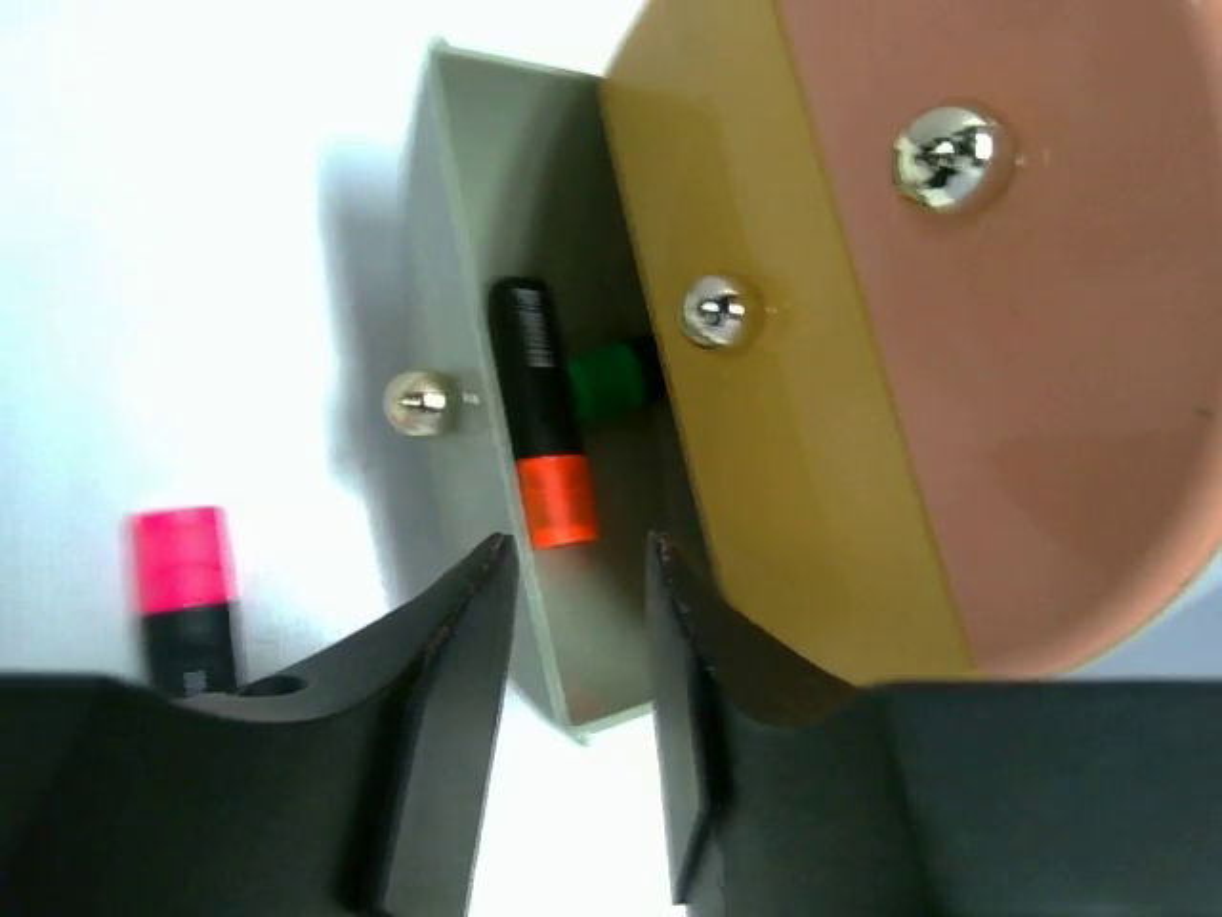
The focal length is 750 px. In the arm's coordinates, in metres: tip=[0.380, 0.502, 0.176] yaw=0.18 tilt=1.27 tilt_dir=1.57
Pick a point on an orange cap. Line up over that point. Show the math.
Orange cap: at (558, 488)
Spot straight below the gripper: (384, 632)
Gap right in the image ≈ 0.044 m
Gap up in the image ≈ 0.049 m
Image right, in the arm's axes = (cos(yaw), sin(yaw)) = (cos(0.18), sin(0.18)) = (0.984, 0.179)
Image up, in the arm's axes = (-sin(yaw), cos(yaw)) = (-0.179, 0.984)
Move = gap right · image right + gap up · image up = 0.044 · (0.984, 0.179) + 0.049 · (-0.179, 0.984) = (0.035, 0.056) m
Goal = tip + move = (0.380, 0.502) + (0.035, 0.056) = (0.415, 0.558) m
Distance to move = √(0.035² + 0.056²) = 0.066 m
Lined up to begin with (within 0.02 m)? 0.066 ≥ 0.02, so no
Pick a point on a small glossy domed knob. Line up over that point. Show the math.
Small glossy domed knob: at (951, 157)
Spot straight below the gripper: (384, 632)
Gap right in the image ≈ 0.046 m
Gap up in the image ≈ 0.071 m
Image right, in the arm's axes = (cos(yaw), sin(yaw)) = (cos(0.18), sin(0.18)) = (0.984, 0.179)
Image up, in the arm's axes = (-sin(yaw), cos(yaw)) = (-0.179, 0.984)
Move = gap right · image right + gap up · image up = 0.046 · (0.984, 0.179) + 0.071 · (-0.179, 0.984) = (0.033, 0.078) m
Goal = tip + move = (0.380, 0.502) + (0.033, 0.078) = (0.413, 0.580) m
Distance to move = √(0.033² + 0.078²) = 0.085 m
Lined up to begin with (within 0.02 m)? 0.085 ≥ 0.02, so no
